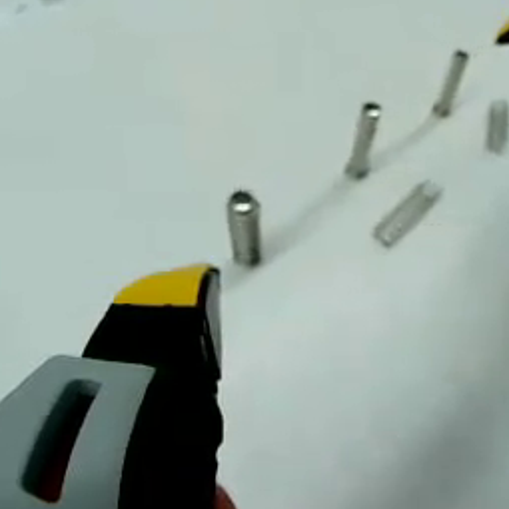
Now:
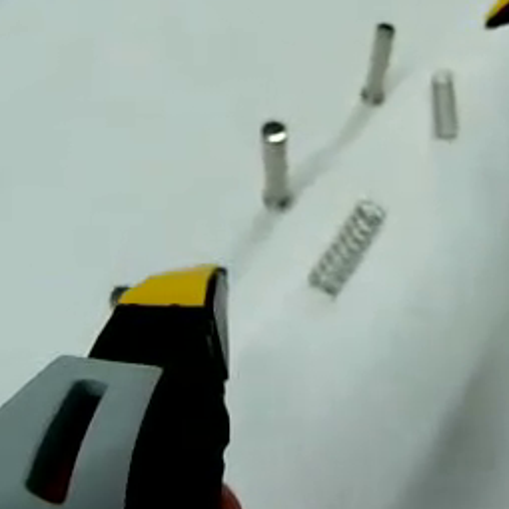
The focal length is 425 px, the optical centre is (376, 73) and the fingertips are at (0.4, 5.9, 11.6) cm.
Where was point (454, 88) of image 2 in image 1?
[508, 115]
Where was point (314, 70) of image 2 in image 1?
[395, 83]
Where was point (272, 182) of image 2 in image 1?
[356, 156]
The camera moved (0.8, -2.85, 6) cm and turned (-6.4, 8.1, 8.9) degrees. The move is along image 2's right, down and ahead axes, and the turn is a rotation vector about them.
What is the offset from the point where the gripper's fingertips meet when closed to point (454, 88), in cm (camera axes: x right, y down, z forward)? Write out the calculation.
Match in image 1: (508, 115)
Lens distortion: small
Without the rotation = (508, 115) rotated by (6.4, -8.1, -8.9) degrees = (445, 51)
Parallax in y = 51 − 88 = -37 px
Pixels from centre = 51 − 73 = -22 px
Depth = (focal length × move down − pixels from centre × move ahead) / parallax = (425 × (-2.85) − (-22) × 6) / (-37) = (-1211.25 − (-132)) / (-37) = -1079.25 / (-37) = 29.2 cm
Right of the camera = (x − centre x) × depth / focal length = (454 − 376) × 29.2 / 425 = 5.4 cm
Down from the camera = (y − centre y) × depth / focal length = (88 − 73) × 29.2 / 425 = 1.0 cm
From the fingertips = (right, down, depth) − fingertips = (5.4, 1.0, 29.2) − (0.4, 5.9, 11.6) = (5.0, -4.9, 17.6) cm
Is that point where the fingertips would close? no
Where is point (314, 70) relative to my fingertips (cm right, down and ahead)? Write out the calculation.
Match in image 1: (395, 83)
Lens distortion: small
Without the rotation = (395, 83) rotated by (6.4, -8.1, -8.9) degrees = (333, 37)
Parallax in y = 37 − 70 = -33 px
Pixels from centre = 37 − 73 = -36 px
Depth = (focal length × move down − pixels from centre × move ahead) / parallax = (425 × (-2.85) − (-36) × 6) / (-33) = (-1211.25 − (-216)) / (-33) = -995.25 / (-33) = 30.2 cm
Right of the camera = (x − centre x) × depth / focal length = (314 − 376) × 30.2 / 425 = -4.4 cm
Down from the camera = (y − centre y) × depth / focal length = (70 − 73) × 30.2 / 425 = -0.2 cm
From the fingertips = (right, down, depth) − fingertips = (-4.4, -0.2, 30.2) − (0.4, 5.9, 11.6) = (-4.8, -6.1, 18.6) cm
Is that point where the fingertips would close? no
